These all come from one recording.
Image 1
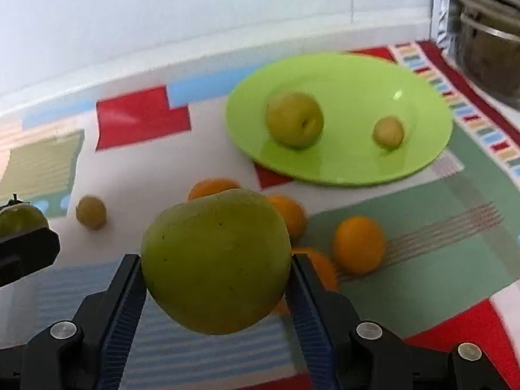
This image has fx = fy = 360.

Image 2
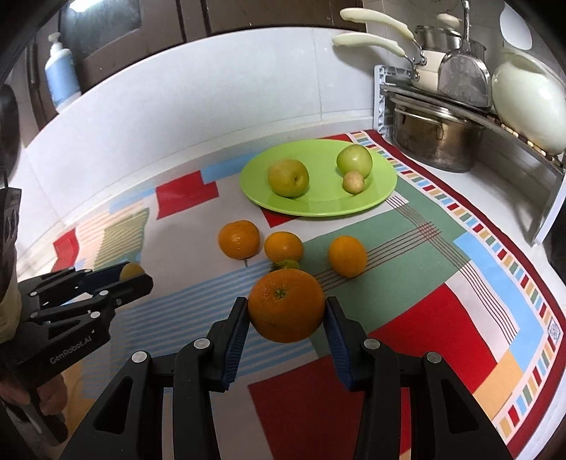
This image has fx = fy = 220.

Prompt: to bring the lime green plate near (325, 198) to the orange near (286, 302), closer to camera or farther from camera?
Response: closer

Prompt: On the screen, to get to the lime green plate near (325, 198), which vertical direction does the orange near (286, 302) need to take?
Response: up

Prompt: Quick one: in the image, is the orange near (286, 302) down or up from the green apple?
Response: down

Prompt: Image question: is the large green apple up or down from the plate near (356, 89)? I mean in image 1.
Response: down

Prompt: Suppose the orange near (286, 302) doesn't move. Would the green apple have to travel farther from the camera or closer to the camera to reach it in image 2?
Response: closer

